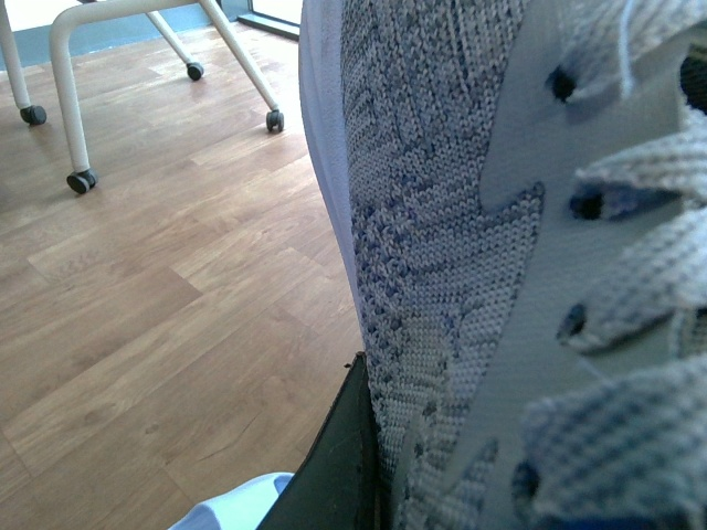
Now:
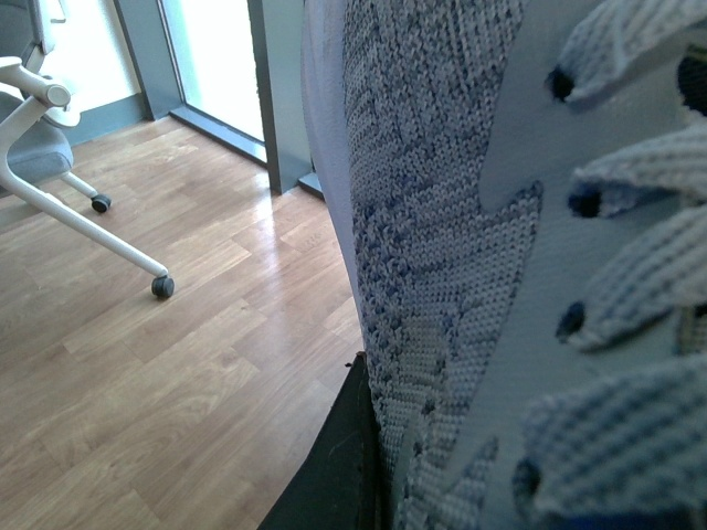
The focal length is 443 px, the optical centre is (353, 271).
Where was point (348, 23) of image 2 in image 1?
moved
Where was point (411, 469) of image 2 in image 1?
on the gripper
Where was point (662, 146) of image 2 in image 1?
moved
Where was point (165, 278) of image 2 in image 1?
hidden
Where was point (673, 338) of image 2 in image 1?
on the gripper
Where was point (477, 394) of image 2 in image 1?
on the gripper
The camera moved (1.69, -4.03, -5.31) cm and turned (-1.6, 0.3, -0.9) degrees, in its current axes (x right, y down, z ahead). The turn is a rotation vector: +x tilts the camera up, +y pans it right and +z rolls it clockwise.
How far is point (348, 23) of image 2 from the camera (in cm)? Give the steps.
In image 1: it moved, so can't triangulate
Depth: about 8.1 cm
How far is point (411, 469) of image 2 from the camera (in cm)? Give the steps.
In image 1: it moves with the camera, so can't triangulate
Depth: about 6.6 cm
